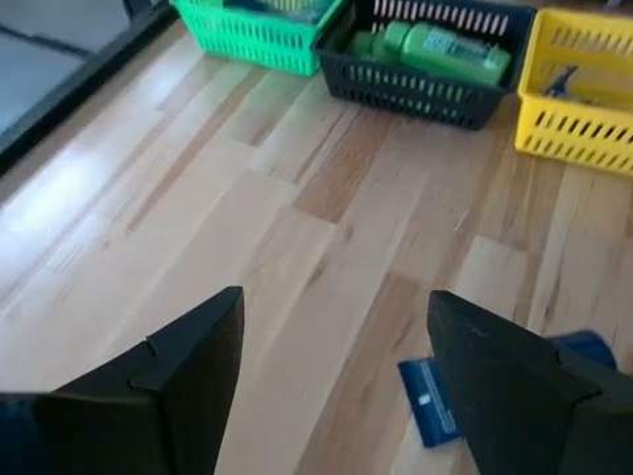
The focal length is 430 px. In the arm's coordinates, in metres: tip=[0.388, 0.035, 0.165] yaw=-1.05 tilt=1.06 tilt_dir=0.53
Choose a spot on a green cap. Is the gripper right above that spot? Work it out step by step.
Green cap: at (398, 27)
Going straight down, the gripper lands at: (324, 461)
Offset right in the picture: about 0.071 m
Offset up in the picture: about 0.307 m
Picture right, in the arm's axes = (cos(yaw), sin(yaw)) = (cos(-1.05), sin(-1.05)) = (0.498, -0.867)
Picture up, in the arm's axes = (-sin(yaw), cos(yaw)) = (0.867, 0.498)
Move = offset right * picture right + offset up * picture up = 0.071 * (0.498, -0.867) + 0.307 * (0.867, 0.498) = (0.302, 0.091) m
Target = tip + move = (0.388, 0.035) + (0.302, 0.091) = (0.690, 0.126) m
Distance to move = sqrt(0.302^2 + 0.091^2) = 0.315 m
Lined up (within 0.02 m)? 0.315 >= 0.02, so no
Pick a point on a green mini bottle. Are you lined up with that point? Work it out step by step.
Green mini bottle: at (429, 46)
Going straight down, the gripper lands at: (324, 461)
Offset right in the picture: about 0.091 m
Offset up in the picture: about 0.277 m
Picture right, in the arm's axes = (cos(yaw), sin(yaw)) = (cos(-1.05), sin(-1.05)) = (0.498, -0.867)
Picture up, in the arm's axes = (-sin(yaw), cos(yaw)) = (0.867, 0.498)
Move = offset right * picture right + offset up * picture up = 0.091 * (0.498, -0.867) + 0.277 * (0.867, 0.498) = (0.285, 0.059) m
Target = tip + move = (0.388, 0.035) + (0.285, 0.059) = (0.673, 0.094) m
Distance to move = sqrt(0.285^2 + 0.059^2) = 0.291 m
Lined up (within 0.02 m)? 0.291 >= 0.02, so no
